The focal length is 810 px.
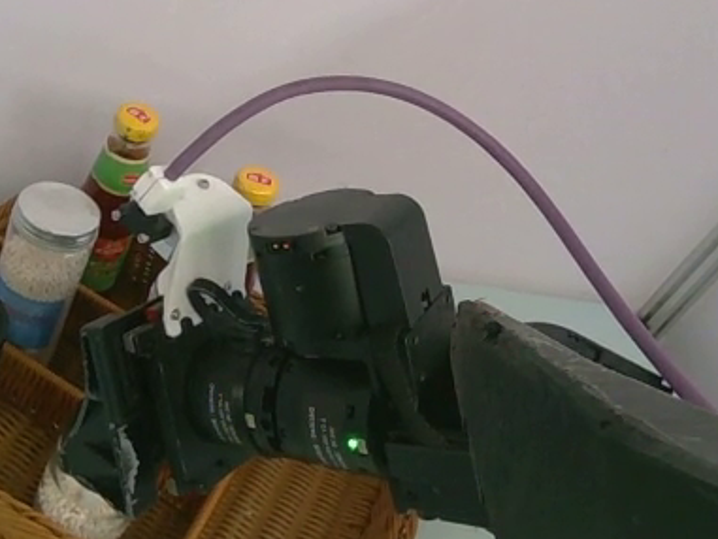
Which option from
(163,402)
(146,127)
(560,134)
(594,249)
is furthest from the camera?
(594,249)

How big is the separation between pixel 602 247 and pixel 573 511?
3.037ft

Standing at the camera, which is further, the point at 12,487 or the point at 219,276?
the point at 12,487

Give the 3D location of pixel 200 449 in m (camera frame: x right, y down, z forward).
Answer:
(-0.079, 0.088, 0.396)

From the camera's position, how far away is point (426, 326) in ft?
1.041

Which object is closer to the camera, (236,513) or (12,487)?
(12,487)

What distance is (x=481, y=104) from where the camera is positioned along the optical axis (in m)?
0.799

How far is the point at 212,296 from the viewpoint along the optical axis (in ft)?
1.249

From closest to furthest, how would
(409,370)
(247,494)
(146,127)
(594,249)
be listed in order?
(409,370)
(146,127)
(247,494)
(594,249)

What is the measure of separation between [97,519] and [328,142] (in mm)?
420

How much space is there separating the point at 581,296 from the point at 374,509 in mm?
503

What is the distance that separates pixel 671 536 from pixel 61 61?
2.130ft

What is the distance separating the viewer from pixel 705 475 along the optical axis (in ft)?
0.266

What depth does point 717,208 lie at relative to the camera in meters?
1.002

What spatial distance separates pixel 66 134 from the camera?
68.5 cm

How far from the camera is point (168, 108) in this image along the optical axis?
2.293ft

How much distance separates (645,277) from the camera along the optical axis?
1.058 metres

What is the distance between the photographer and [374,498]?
0.653 meters

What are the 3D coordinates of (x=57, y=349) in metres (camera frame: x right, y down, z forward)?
(-0.241, 0.065, 0.620)

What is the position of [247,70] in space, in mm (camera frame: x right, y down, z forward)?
(-99, -174, 697)

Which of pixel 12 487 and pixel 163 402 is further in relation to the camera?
pixel 12 487

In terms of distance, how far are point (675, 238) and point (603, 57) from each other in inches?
11.96

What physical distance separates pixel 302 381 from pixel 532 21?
1.703 ft
